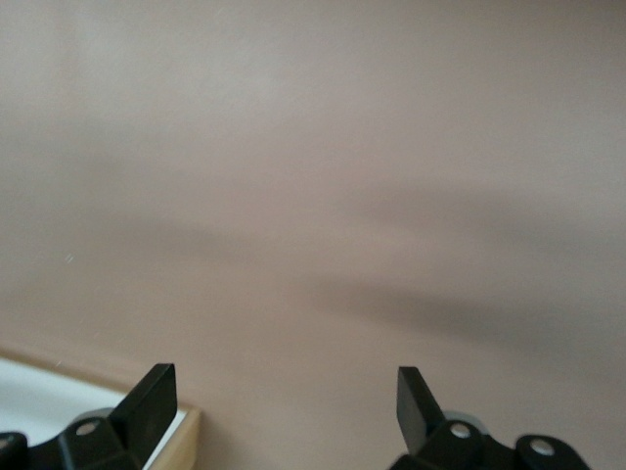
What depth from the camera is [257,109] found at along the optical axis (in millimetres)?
326

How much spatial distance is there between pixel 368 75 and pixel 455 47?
0.226 feet

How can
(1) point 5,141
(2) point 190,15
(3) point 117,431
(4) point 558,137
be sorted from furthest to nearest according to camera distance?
(1) point 5,141
(2) point 190,15
(4) point 558,137
(3) point 117,431

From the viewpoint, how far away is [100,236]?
1.261ft

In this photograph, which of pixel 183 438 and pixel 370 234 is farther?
pixel 183 438

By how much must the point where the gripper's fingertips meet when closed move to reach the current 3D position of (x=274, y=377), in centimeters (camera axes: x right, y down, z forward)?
(-3.2, 8.5, 22.5)

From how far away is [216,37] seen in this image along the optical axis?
317 millimetres

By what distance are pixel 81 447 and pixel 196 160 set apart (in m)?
0.28

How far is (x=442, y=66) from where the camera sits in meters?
0.29

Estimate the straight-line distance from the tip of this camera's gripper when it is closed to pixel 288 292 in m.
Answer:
0.20

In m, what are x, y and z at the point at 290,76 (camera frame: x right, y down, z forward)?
(-0.020, -0.133, 0.315)

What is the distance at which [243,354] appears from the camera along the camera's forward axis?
0.39 metres

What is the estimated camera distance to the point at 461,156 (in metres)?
0.31

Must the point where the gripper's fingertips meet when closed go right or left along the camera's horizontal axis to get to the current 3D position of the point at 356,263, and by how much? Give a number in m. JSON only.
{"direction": "right", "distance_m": 0.048}

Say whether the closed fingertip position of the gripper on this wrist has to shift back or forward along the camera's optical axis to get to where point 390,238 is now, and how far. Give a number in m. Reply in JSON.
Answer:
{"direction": "forward", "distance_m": 0.170}

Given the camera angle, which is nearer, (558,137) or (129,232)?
(558,137)

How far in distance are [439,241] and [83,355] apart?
1.340 feet

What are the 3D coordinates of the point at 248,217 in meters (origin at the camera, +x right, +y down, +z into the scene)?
(-0.062, -0.017, 0.352)

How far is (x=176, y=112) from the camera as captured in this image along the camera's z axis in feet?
1.11

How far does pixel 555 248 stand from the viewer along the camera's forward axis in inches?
12.33

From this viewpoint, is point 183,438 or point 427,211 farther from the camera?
point 183,438

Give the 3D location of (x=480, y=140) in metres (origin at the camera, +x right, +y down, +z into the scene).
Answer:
(0.133, -0.077, 0.303)

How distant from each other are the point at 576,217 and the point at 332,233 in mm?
201

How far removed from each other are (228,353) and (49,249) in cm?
22.2

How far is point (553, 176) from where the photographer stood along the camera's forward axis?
0.30 meters

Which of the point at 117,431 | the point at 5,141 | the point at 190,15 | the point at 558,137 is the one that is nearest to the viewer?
the point at 117,431

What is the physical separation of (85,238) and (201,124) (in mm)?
176
